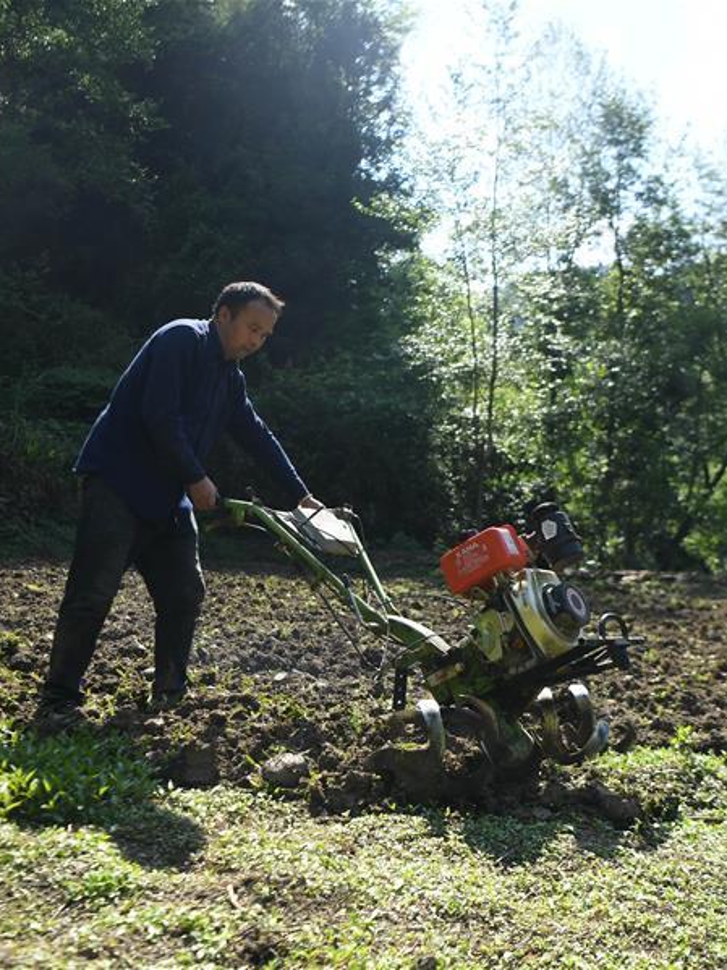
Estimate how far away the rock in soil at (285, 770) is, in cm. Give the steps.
Opposite edges: (261, 769), (309, 769)
Physical size ≈ 19.0 cm
Size in the image = 309 - 261 = 48 px
Focal length ≈ 1120 px
Distance = focal length · physical size / size in the image = 1120 · 19.0 / 48 = 443.3 cm
